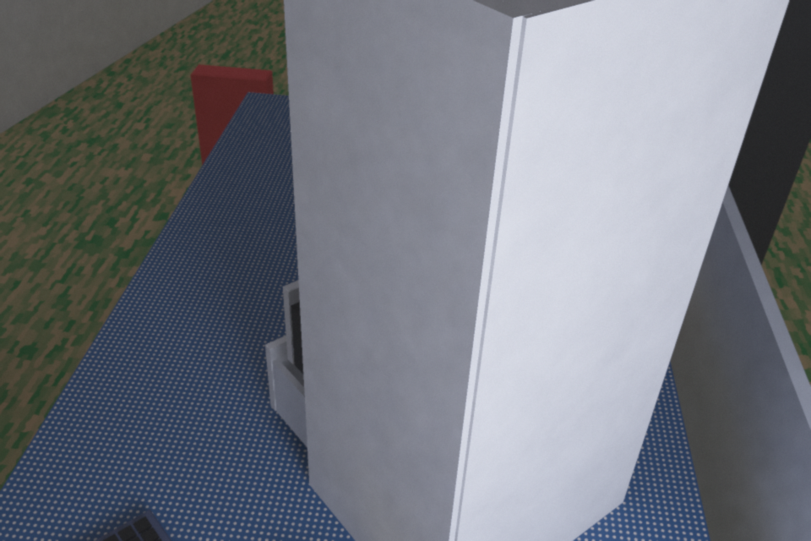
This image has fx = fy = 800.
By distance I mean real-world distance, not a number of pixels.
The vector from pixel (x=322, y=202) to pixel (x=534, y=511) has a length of 15.6 in.
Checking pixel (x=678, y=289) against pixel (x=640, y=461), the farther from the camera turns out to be pixel (x=640, y=461).
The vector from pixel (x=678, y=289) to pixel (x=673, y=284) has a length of 0.7 in.
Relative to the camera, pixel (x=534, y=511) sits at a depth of 32.9 in.
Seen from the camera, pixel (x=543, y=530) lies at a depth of 34.7 in.
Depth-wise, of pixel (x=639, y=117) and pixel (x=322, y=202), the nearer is pixel (x=639, y=117).
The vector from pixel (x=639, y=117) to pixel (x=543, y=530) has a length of 19.8 in.
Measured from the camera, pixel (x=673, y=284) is 30.0 in away.
